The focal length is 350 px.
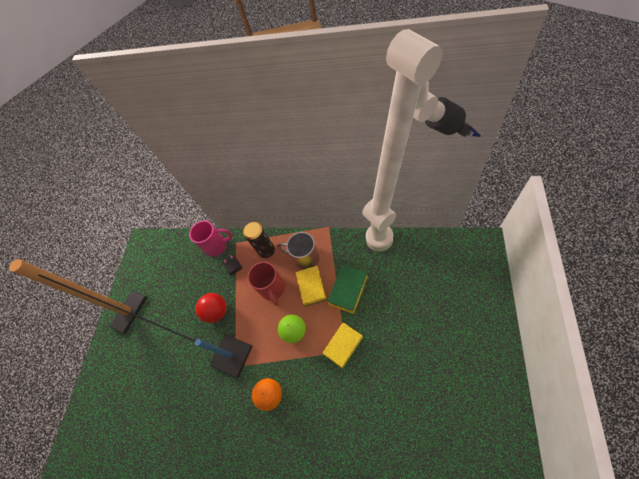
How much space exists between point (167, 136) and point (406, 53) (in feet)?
3.10

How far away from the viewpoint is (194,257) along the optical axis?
3.505 ft

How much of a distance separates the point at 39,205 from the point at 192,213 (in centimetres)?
112.9

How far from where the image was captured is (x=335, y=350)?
0.85m

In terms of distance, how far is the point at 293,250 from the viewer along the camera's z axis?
992 mm

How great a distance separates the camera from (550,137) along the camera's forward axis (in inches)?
74.46

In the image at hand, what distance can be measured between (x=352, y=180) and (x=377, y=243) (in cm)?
44.3

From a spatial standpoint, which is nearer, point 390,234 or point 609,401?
point 390,234

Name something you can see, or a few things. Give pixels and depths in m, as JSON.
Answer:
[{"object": "mug", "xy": [213, 242], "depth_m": 1.000}, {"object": "sponge", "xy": [347, 289], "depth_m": 0.907}]

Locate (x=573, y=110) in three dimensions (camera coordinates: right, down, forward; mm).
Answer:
(1435, -728, 1947)

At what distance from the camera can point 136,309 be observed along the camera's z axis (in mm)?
1002

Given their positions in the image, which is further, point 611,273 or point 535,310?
point 611,273

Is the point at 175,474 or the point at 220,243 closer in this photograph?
the point at 175,474

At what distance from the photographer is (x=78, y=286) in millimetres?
832

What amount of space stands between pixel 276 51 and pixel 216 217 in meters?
0.98

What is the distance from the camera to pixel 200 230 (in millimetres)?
1031

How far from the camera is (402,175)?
49.96 inches

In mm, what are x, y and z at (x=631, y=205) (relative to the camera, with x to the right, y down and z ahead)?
(1490, -162, 1648)
